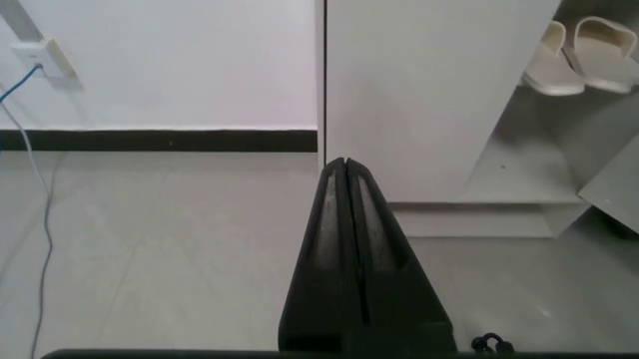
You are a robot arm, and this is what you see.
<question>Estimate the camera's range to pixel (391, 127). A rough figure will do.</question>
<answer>Somewhere near 40 centimetres.</answer>
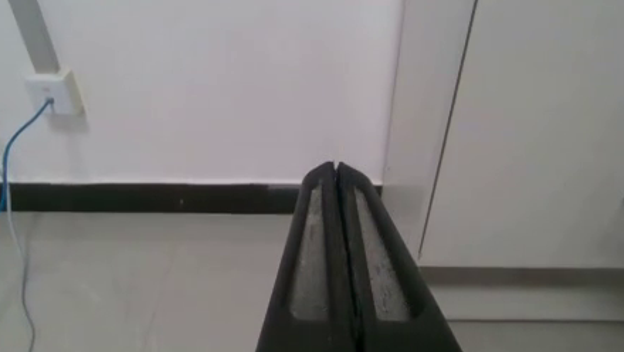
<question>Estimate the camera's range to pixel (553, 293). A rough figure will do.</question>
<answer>Somewhere near 67 centimetres.</answer>
